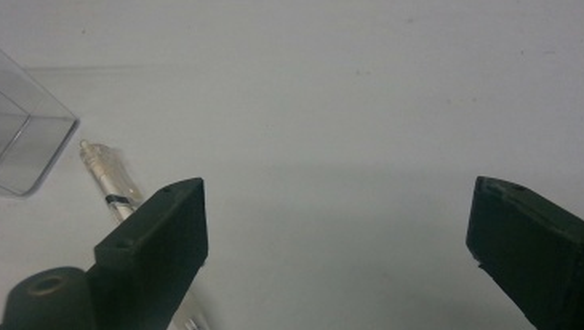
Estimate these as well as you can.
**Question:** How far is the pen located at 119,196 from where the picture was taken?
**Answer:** 189 mm.

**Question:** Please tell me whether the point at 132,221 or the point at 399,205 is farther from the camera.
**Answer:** The point at 399,205.

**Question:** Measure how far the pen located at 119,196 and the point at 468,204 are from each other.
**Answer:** 174 mm.

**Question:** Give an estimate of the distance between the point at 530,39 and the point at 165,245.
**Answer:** 216 mm.

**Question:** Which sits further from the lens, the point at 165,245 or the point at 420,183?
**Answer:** The point at 420,183.

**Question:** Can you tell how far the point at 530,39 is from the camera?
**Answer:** 191 mm.

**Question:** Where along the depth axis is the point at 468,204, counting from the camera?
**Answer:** 148 mm.

